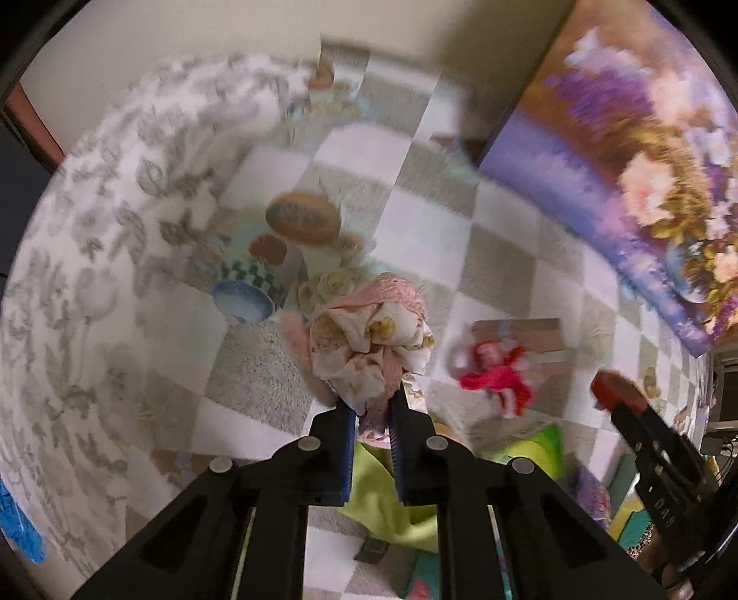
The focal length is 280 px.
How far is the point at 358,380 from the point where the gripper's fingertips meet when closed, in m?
0.03

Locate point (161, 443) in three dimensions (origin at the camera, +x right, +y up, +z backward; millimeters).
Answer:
(-130, -79, -130)

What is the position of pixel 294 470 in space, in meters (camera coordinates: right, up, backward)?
(-0.019, -0.040, -0.065)

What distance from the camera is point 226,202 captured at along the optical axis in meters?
0.16

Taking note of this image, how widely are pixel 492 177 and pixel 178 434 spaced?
295 millimetres

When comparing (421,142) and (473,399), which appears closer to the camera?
(473,399)

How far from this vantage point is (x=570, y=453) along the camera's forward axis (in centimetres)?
16.8

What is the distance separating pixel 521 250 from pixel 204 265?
223mm

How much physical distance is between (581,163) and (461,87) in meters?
0.12

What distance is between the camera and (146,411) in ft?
0.43

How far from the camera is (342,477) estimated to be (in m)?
0.07

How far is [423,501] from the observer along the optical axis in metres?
0.06

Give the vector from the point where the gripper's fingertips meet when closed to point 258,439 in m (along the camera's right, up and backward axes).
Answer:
(-0.062, -0.035, -0.011)

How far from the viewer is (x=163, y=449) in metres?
0.13

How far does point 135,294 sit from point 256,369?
0.10m

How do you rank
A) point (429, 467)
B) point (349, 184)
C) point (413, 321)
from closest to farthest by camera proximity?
point (429, 467) → point (413, 321) → point (349, 184)

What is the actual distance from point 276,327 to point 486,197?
0.588 ft

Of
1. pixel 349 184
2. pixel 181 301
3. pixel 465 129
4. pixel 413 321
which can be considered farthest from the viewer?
pixel 465 129

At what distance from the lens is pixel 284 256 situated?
16.3 cm

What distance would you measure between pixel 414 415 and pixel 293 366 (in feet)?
0.28

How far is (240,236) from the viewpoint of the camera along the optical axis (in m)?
0.16

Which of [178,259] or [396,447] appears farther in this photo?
[178,259]

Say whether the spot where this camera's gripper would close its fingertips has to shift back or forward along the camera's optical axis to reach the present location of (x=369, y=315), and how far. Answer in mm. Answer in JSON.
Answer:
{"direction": "back", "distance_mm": 27}

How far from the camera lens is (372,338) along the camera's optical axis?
0.10 meters

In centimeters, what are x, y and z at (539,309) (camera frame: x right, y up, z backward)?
(12.7, 0.6, -18.3)

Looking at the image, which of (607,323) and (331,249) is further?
(607,323)

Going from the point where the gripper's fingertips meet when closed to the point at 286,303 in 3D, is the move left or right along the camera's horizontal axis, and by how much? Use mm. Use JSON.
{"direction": "left", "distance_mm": 47}
